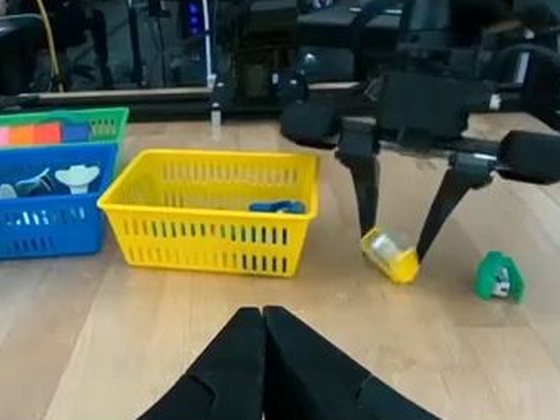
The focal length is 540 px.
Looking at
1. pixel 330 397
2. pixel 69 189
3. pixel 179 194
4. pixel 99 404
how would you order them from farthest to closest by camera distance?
1. pixel 179 194
2. pixel 69 189
3. pixel 99 404
4. pixel 330 397

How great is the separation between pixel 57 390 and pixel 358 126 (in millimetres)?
258

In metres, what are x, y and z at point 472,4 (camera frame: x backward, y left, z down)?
(-0.354, -0.115, -0.125)

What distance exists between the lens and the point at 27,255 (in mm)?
399

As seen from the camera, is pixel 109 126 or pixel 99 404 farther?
pixel 109 126

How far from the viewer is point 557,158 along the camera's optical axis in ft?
1.172

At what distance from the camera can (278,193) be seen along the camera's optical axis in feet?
1.544

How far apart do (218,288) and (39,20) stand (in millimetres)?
2241

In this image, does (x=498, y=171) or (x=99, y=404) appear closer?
(x=99, y=404)

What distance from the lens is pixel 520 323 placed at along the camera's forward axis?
346 mm

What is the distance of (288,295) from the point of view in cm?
36.7

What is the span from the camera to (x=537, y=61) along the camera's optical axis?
2.354 ft

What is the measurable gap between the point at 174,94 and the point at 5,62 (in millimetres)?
1615

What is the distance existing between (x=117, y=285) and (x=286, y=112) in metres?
0.174

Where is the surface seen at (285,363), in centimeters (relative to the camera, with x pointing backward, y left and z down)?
(-8.0, -0.1, 2.3)

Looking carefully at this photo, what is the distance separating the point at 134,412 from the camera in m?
0.269

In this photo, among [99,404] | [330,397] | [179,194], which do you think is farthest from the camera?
[179,194]

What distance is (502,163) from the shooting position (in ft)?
1.207

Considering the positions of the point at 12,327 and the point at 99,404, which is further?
the point at 12,327

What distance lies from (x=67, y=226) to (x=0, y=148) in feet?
0.440

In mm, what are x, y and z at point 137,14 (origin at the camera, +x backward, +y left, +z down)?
(-2915, 780, -1064)

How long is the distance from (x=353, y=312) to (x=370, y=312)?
11 mm

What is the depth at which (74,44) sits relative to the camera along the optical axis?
277.8 cm
